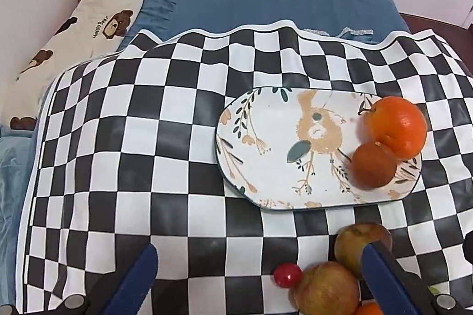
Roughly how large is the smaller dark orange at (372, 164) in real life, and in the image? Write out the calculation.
Actual span ≈ 5.6 cm
Endpoints: (361, 188), (383, 145)
Apparent span = sqrt((383 - 361)^2 + (188 - 145)^2) = 48 px
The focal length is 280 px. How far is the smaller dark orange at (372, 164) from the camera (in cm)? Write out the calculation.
Distance = focal length * actual span / apparent span = 280 * 5.6 / 48 = 32.7 cm
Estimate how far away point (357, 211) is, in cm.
31.8
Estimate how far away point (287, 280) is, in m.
0.267
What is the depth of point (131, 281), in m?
0.086
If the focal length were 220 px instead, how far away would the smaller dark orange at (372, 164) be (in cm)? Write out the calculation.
Distance = focal length * actual span / apparent span = 220 * 5.6 / 48 = 25.7 cm
